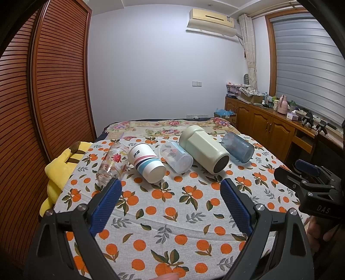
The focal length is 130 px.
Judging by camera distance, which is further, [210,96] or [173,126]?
[210,96]

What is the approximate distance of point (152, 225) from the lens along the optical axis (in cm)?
19.6

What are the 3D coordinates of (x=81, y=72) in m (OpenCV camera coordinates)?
(-0.814, -0.641, 0.860)

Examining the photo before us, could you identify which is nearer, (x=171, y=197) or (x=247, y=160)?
(x=171, y=197)

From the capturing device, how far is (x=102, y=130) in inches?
86.70

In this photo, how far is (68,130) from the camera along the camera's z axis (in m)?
0.75

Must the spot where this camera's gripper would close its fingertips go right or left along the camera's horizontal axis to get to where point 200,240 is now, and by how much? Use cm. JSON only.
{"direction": "right", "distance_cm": 4.7}

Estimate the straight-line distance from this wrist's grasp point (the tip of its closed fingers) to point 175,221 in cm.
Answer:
12.7

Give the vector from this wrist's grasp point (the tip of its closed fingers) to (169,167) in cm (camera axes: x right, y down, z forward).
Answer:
(-0.6, 3.1, 21.3)

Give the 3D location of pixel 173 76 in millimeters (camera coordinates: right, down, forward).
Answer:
(27, -1100, 1967)

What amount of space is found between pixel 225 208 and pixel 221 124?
129.6cm

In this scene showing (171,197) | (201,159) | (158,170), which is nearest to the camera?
(171,197)

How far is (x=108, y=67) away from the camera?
172.9cm

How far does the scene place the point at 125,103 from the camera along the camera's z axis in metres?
2.06

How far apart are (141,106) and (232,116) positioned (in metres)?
1.51

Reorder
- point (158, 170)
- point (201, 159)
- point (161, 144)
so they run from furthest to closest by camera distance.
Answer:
point (161, 144) > point (201, 159) > point (158, 170)

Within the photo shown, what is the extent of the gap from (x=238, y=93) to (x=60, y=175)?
232.3 centimetres

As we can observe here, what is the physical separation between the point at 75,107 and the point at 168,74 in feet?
5.13

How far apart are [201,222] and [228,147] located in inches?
10.19

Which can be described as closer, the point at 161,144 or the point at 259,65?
the point at 161,144

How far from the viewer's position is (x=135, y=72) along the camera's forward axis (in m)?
1.84

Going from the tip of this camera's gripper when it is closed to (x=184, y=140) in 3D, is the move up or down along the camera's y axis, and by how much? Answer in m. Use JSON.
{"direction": "up", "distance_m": 0.043}

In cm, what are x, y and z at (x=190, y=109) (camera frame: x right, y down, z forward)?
(33.5, -60.0, 227.7)

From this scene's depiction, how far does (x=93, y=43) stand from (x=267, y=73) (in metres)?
2.89

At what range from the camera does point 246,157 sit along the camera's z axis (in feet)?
1.12

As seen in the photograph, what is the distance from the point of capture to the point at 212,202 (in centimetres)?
24.1

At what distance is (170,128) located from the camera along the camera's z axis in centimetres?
132.1
